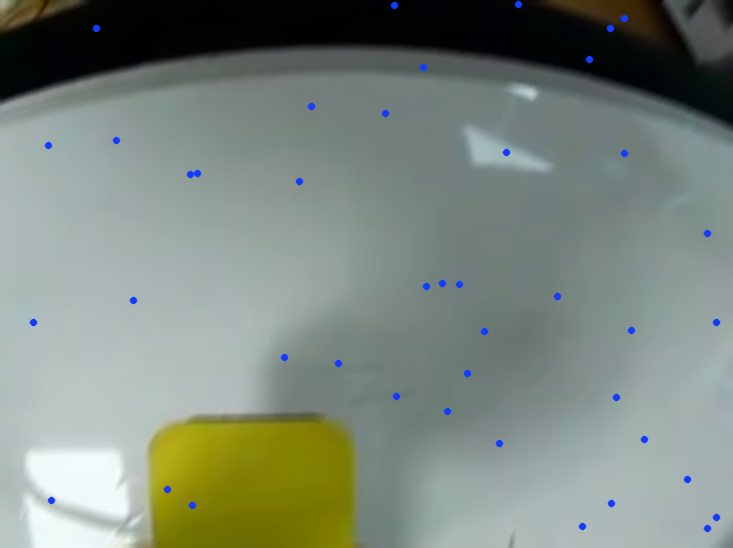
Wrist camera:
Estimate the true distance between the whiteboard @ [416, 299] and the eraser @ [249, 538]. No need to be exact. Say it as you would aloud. One hundred twenty-five millimetres.
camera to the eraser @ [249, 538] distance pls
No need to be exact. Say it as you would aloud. Eighty-four millimetres.
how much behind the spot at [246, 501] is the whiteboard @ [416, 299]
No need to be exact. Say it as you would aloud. One hundred four millimetres.
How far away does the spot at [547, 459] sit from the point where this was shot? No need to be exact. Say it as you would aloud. One hundred ninety-two millimetres.
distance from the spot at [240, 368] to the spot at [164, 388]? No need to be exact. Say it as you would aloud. Thirty-two millimetres.
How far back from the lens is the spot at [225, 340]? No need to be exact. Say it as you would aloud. One hundred seventy-one millimetres.
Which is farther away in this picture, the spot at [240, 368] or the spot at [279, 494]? The spot at [240, 368].
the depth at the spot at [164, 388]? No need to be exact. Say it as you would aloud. One hundred sixty-two millimetres.
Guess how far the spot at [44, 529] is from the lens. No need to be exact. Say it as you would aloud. One hundred thirty-seven millimetres.
